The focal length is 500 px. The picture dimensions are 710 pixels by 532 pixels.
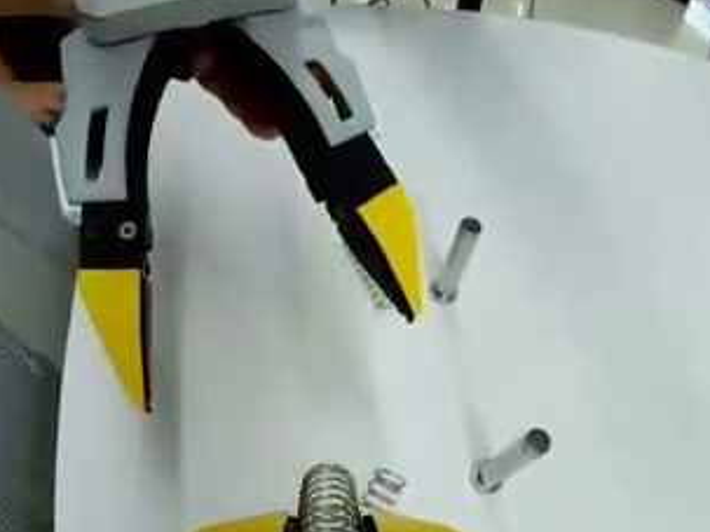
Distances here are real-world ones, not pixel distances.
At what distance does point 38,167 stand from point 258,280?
0.553 ft

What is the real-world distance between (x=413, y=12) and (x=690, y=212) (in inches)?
14.40

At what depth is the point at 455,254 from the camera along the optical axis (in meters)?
0.247

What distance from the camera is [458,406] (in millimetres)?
238

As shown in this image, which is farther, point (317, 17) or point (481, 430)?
point (481, 430)

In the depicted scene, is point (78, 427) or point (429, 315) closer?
point (78, 427)

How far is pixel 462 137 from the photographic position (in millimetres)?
375

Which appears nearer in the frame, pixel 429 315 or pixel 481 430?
pixel 481 430

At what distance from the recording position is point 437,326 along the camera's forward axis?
0.266 metres

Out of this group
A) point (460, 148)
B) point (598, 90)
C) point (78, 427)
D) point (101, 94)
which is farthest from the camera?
point (598, 90)

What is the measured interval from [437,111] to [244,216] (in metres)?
0.191

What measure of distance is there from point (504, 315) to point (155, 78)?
0.709ft

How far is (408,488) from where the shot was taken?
210mm

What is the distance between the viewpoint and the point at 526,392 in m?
0.245

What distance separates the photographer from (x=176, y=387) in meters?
0.229

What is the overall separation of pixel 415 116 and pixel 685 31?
4.714 m

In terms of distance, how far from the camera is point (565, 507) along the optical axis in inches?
8.17

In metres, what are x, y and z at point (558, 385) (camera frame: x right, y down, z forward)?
(0.112, 0.063, 0.250)

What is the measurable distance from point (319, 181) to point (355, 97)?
0.034m

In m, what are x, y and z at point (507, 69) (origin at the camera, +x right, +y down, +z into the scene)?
(0.156, -0.200, 0.462)

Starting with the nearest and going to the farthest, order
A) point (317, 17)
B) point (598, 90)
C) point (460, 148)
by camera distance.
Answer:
point (317, 17) → point (460, 148) → point (598, 90)

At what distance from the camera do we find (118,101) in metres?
0.142

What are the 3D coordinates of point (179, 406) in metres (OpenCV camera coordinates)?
(-0.084, 0.067, 0.223)
